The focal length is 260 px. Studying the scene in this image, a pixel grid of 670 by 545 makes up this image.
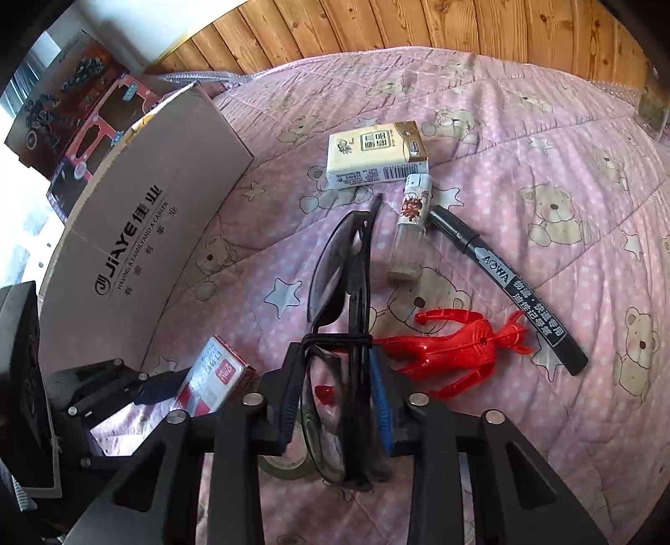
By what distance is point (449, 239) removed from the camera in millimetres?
148

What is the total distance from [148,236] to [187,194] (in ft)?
0.181

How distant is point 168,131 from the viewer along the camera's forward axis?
162 mm

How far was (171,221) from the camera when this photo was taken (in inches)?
7.85

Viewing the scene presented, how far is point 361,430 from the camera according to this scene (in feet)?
0.323

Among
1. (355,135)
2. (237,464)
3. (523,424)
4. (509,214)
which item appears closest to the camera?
(237,464)

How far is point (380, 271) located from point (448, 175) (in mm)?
94

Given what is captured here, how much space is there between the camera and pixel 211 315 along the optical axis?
0.187 m

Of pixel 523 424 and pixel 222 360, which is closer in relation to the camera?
pixel 523 424

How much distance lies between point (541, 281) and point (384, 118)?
211mm

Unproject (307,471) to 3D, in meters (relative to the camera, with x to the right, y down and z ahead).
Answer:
(-0.015, 0.104, 0.115)

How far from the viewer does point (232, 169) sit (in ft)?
0.795

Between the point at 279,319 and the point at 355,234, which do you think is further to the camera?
the point at 279,319

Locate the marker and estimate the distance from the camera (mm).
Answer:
(506,285), 119 mm

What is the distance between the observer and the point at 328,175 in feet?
0.596

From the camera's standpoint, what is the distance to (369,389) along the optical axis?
0.352ft

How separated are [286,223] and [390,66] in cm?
32.0

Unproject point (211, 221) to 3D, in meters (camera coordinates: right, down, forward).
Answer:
(-0.127, -0.064, 0.238)
